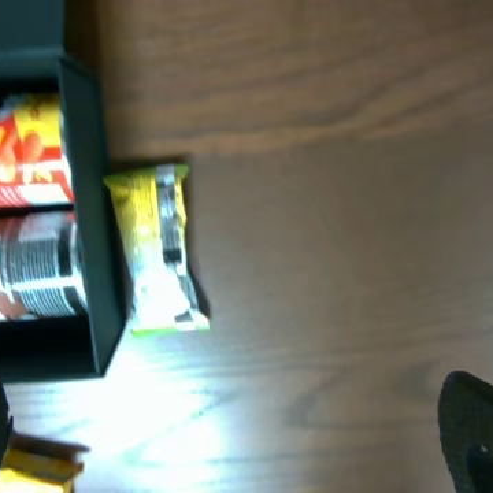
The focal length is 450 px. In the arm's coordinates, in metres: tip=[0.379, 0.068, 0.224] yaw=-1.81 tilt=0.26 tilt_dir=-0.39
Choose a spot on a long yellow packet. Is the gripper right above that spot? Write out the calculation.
Long yellow packet: pixel (145, 189)
Going straight down, the gripper lands at: (205, 236)
Offset right in the image: about -0.040 m
Offset up in the image: about 0.034 m
Image right, in the arm's axes = (cos(yaw), sin(yaw)) = (cos(-1.81), sin(-1.81)) = (-0.237, -0.972)
Image up, in the arm's axes = (-sin(yaw), cos(yaw)) = (0.972, -0.237)
Move = offset right * image right + offset up * image up = -0.040 * (-0.237, -0.972) + 0.034 * (0.972, -0.237) = (0.043, 0.031) m
Target = tip + move = (0.379, 0.068) + (0.043, 0.031) = (0.422, 0.099) m
Distance to move = sqrt(0.043^2 + 0.031^2) = 0.053 m
Lined up (within 0.02 m)? 0.053 >= 0.02, so no
